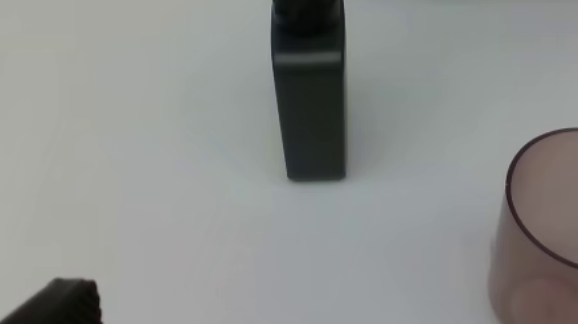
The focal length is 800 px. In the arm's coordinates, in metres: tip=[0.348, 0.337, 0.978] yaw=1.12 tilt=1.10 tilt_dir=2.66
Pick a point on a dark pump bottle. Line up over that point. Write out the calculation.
Dark pump bottle: at (307, 17)
Spot straight below the gripper: below the image
Error right in the image ≈ -0.006 m
Error up in the image ≈ 0.196 m
Image right, in the arm's axes = (cos(yaw), sin(yaw)) = (cos(1.12), sin(1.12)) = (0.436, 0.900)
Image up, in the arm's axes = (-sin(yaw), cos(yaw)) = (-0.900, 0.436)
Move = error right * image right + error up * image up = -0.006 * (0.436, 0.900) + 0.196 * (-0.900, 0.436) = (-0.179, 0.080) m
Goal = tip + move = (0.348, 0.337) + (-0.179, 0.080) = (0.169, 0.417) m
Length of the move = sqrt((-0.179)^2 + 0.080^2) = 0.196 m
Lined up to begin with (within 0.02 m)? 0.196 >= 0.02, so no
